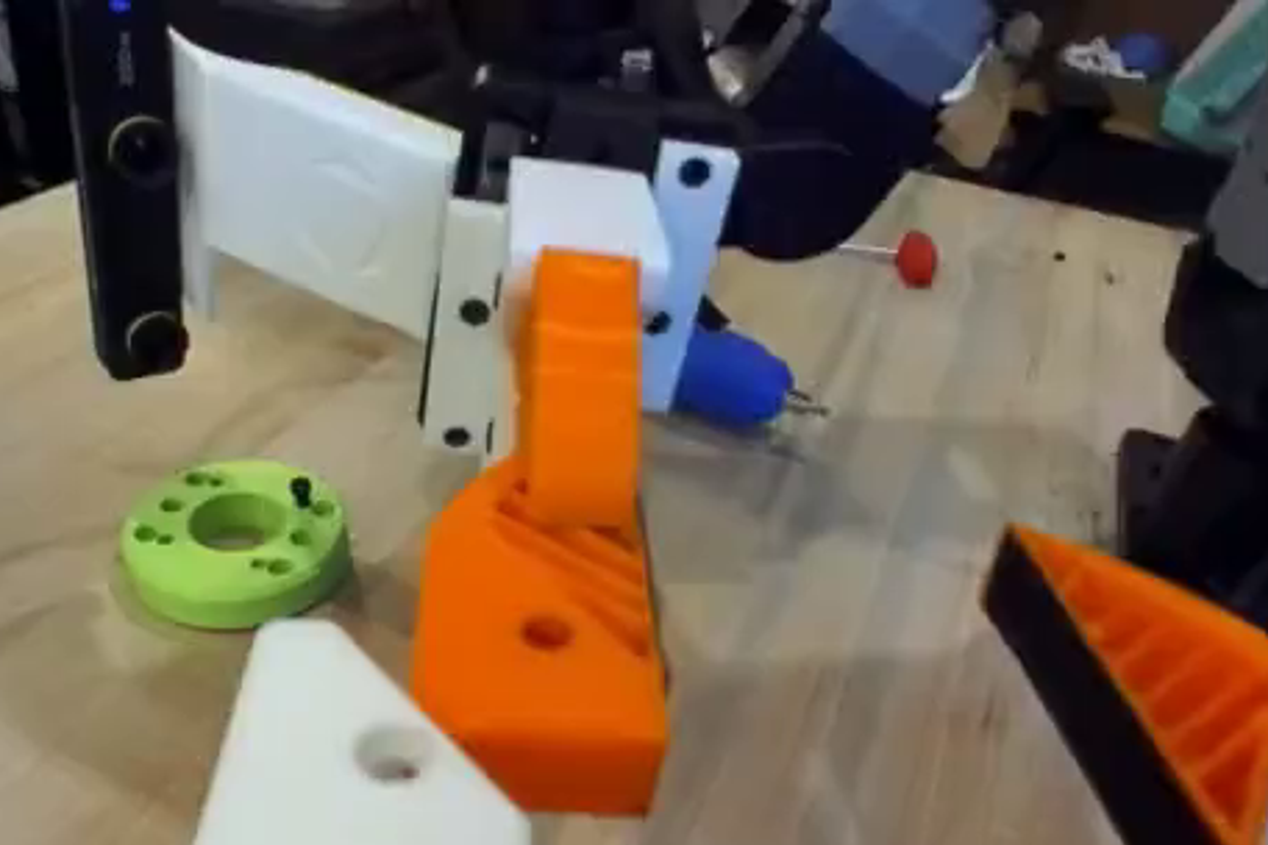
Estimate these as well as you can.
the lime green disc seen at 237,546 how wide
A. 4.3 centimetres
B. 8.7 centimetres
Answer: B.
distance camera the lime green disc seen at 237,546
A. 64.0 centimetres
B. 42.5 centimetres
Answer: B.
